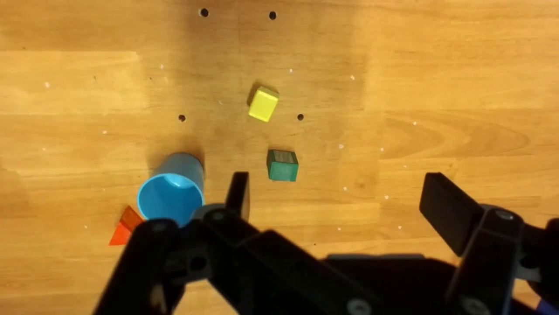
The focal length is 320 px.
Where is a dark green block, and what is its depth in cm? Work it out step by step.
Position in the image: (283, 166)
Endpoints: (267, 164), (298, 166)
Size in the image = √((298 - 267)² + (166 - 164)²) = 31 px
True size ≈ 4.0 cm
Distance = focal length × true size / size in the image = 320 × 4.0 / 31 = 41.3 cm
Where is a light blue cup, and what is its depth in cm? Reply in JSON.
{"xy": [171, 196], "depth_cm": 42.1}
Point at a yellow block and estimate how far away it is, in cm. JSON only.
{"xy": [263, 103], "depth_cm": 37.1}
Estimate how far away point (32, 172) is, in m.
0.435
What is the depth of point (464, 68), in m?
0.419
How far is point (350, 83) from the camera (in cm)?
41.6
